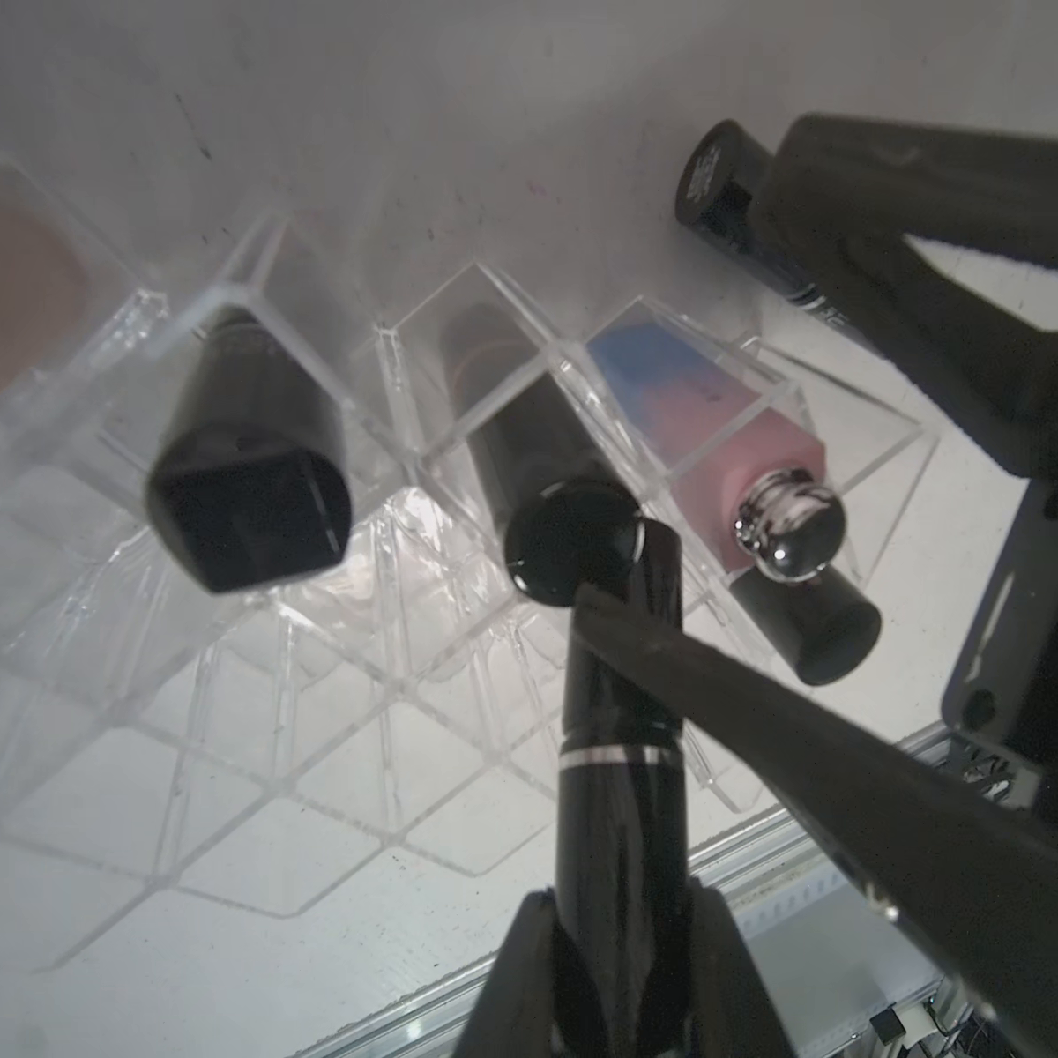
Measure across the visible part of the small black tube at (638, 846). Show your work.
Real size: about 1.9 cm
Endpoints: (557, 847), (686, 846)
Apparent size = sqrt((686 - 557)^2 + (847 - 846)^2) = 129 px
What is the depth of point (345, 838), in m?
0.218
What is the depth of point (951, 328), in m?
0.097
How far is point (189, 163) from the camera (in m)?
0.107
